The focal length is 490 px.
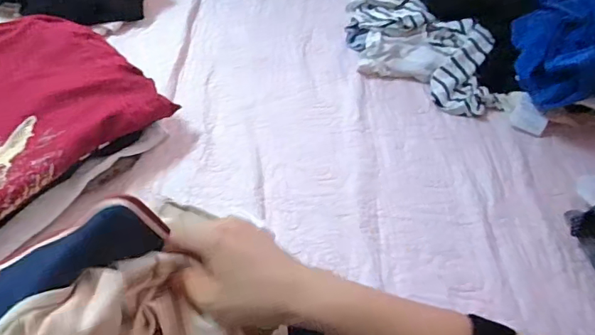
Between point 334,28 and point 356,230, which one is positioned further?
point 334,28

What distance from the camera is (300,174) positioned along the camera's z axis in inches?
22.45

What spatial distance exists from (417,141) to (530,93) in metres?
0.15

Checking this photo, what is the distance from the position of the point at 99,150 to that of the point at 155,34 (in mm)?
294

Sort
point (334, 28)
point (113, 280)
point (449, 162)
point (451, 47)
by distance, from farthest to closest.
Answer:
point (334, 28) > point (451, 47) > point (449, 162) > point (113, 280)

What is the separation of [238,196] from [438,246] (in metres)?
0.22

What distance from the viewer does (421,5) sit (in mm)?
738

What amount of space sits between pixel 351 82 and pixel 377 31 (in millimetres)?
91

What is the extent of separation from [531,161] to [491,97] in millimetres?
101

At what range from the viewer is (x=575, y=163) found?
1.999 feet

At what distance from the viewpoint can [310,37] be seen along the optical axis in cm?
76.6

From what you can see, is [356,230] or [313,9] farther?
[313,9]

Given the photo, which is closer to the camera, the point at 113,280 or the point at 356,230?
the point at 113,280

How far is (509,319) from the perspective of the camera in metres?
0.47

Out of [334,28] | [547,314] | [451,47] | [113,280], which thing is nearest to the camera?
[113,280]

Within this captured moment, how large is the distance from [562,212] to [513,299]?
13.6 centimetres

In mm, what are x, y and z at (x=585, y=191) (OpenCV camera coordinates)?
(311, 24, 565)

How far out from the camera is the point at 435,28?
708mm

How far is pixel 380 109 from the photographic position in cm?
66.6

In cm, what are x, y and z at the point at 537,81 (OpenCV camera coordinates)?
(29.3, -10.9, 62.2)

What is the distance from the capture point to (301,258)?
0.50 m

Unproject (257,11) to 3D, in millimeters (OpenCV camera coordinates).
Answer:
(-70, -270, 819)

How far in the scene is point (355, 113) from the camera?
2.120 ft
